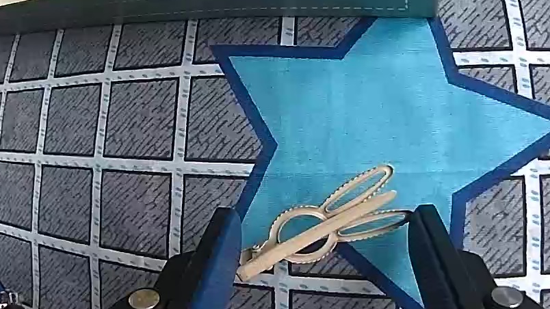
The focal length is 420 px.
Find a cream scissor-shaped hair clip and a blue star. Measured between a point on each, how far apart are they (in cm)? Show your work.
Cream scissor-shaped hair clip: at (358, 218), depth ≈ 12.6 cm
Blue star: at (381, 98), depth ≈ 14.6 cm
Gap across the image ≈ 3.9 cm
Depth gap = 14.6 − 12.6 = 2.0 cm
Distance = √(gap across the image² + depth gap²) = √(3.9² + 2.0²) = 4.4 cm
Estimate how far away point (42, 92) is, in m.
0.18
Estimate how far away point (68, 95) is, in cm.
17.8
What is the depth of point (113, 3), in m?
0.16
